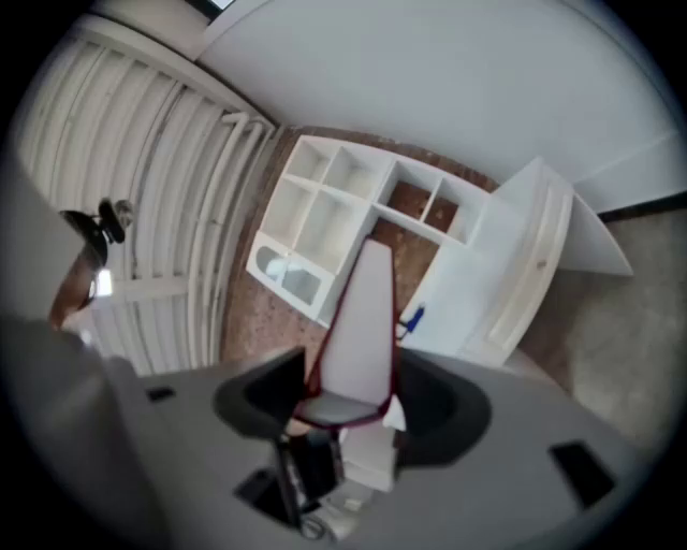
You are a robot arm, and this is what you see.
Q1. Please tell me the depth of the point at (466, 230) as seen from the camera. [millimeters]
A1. 683 millimeters

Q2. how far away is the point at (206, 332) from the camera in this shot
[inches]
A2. 56.1 inches

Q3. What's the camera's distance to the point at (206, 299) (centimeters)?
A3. 129.4 centimeters

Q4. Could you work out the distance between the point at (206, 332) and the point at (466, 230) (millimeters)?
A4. 2460 millimeters

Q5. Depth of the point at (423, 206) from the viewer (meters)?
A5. 0.893 meters

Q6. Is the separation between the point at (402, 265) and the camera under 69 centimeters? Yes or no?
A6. no

